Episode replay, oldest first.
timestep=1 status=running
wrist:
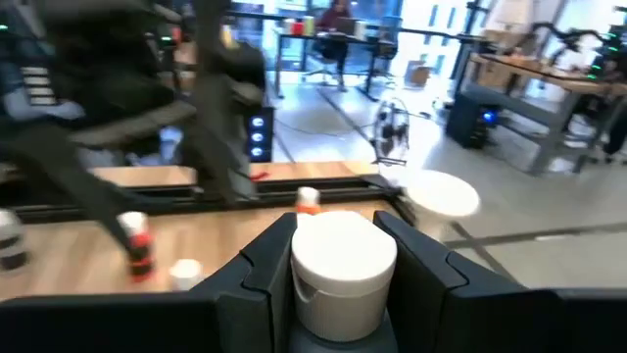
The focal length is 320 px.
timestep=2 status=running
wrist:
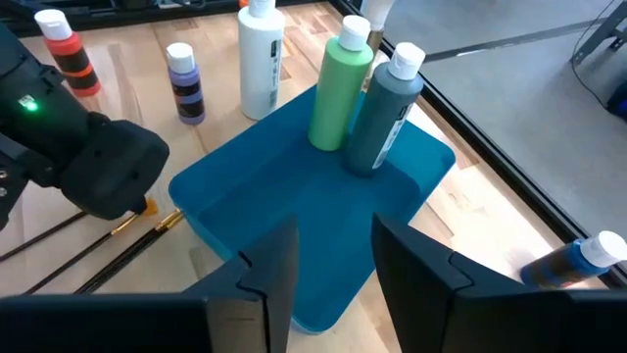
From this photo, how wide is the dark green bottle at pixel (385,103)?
The true width of the dark green bottle at pixel (385,103) is 4.7 cm.

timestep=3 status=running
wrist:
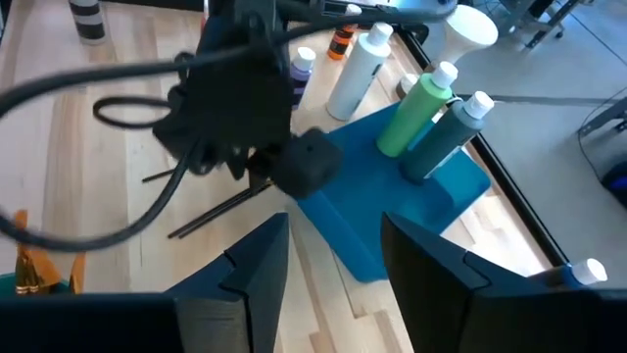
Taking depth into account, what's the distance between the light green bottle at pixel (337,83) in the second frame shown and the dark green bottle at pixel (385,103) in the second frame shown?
The straight-line distance between the light green bottle at pixel (337,83) in the second frame shown and the dark green bottle at pixel (385,103) in the second frame shown is 5.7 cm.

